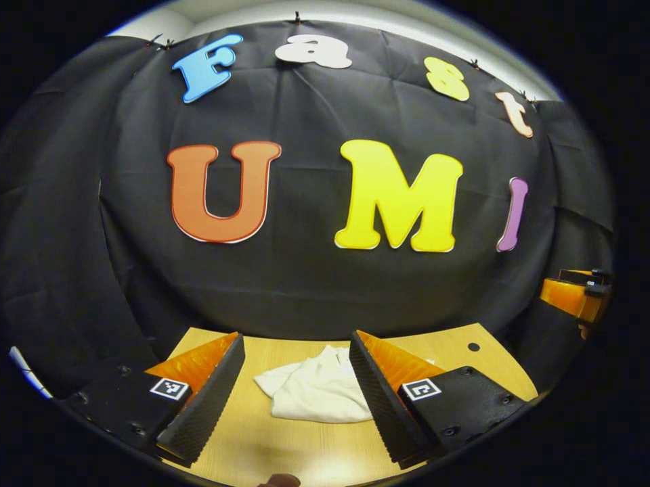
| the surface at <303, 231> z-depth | 0.356 m. |
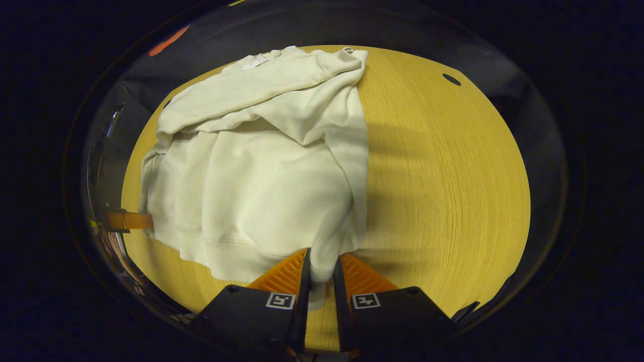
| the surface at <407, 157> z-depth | 0.163 m. |
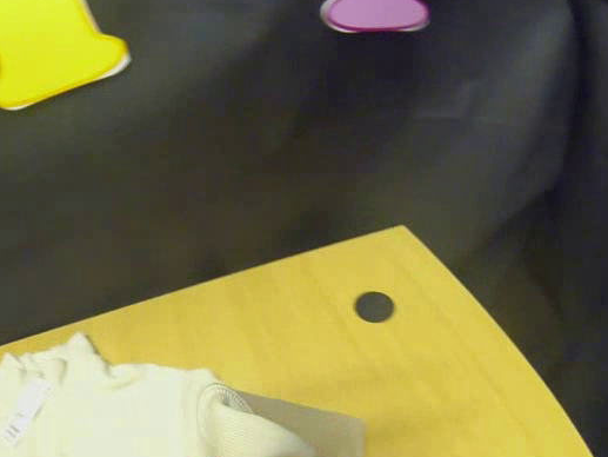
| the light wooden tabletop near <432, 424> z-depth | 0.344 m. |
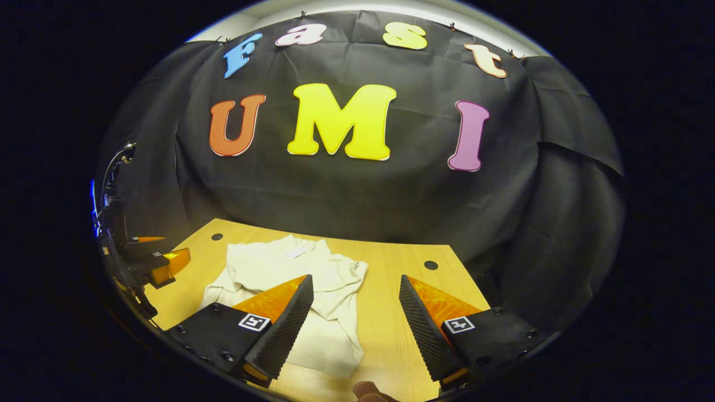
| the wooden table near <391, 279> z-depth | 0.507 m. |
